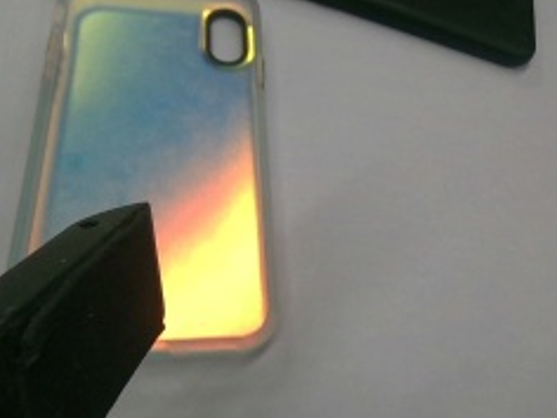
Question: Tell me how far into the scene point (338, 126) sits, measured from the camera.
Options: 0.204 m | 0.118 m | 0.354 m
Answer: 0.204 m

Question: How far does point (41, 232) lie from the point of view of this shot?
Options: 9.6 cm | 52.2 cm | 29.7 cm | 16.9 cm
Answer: 16.9 cm

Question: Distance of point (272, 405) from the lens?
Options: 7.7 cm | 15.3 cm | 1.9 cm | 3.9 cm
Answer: 15.3 cm

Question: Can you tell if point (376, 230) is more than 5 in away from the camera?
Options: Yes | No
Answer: Yes

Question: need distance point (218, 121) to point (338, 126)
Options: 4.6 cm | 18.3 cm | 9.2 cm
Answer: 4.6 cm

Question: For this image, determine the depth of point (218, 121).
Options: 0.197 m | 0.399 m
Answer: 0.197 m

